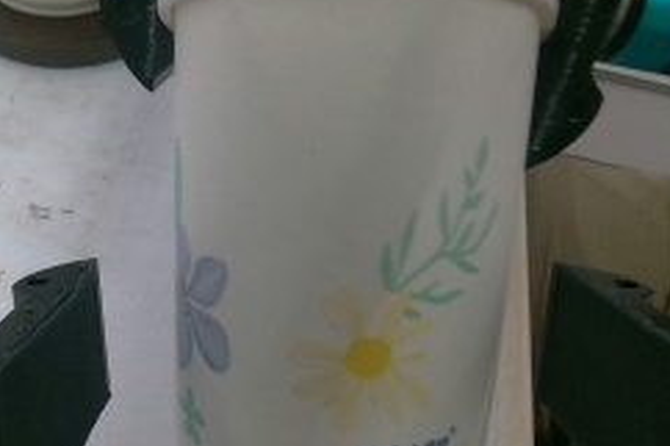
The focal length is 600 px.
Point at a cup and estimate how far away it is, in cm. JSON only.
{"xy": [355, 62], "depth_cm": 5.9}
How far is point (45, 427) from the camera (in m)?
0.082
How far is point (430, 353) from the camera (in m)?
0.080
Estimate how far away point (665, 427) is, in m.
0.074
